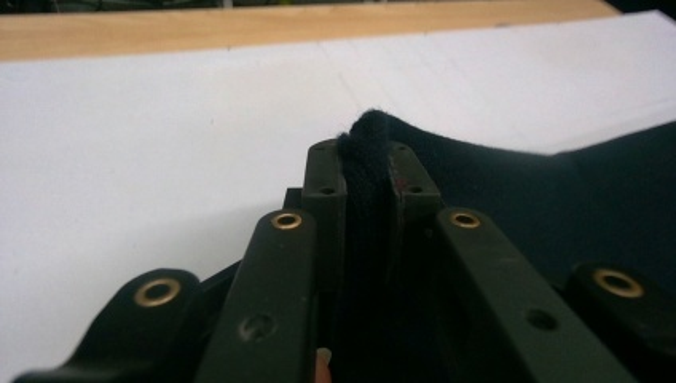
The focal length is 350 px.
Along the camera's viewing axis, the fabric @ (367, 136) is 0.106 m out.
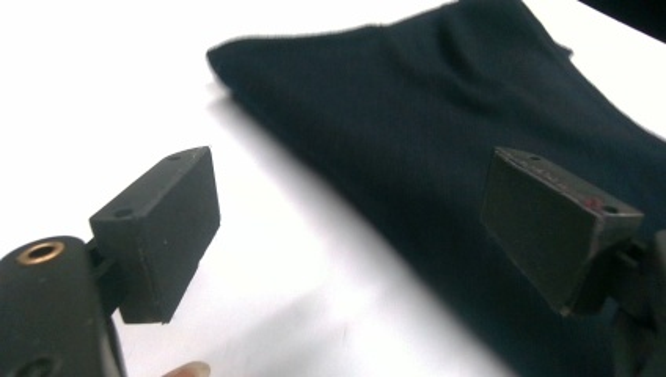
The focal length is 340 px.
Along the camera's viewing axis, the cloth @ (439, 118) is 0.211 m out.
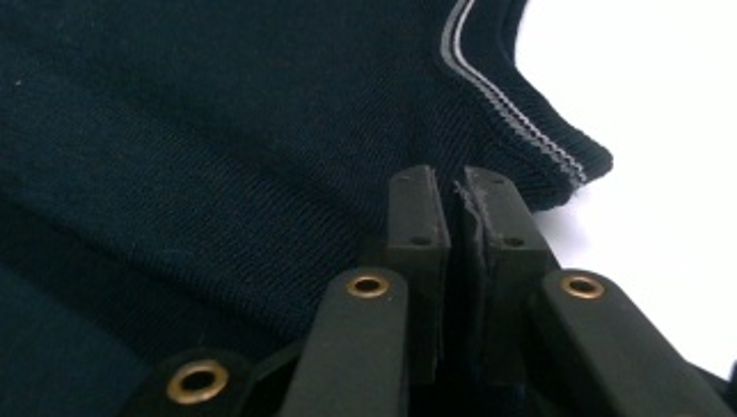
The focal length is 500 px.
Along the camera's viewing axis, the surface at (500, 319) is 0.079 m out.
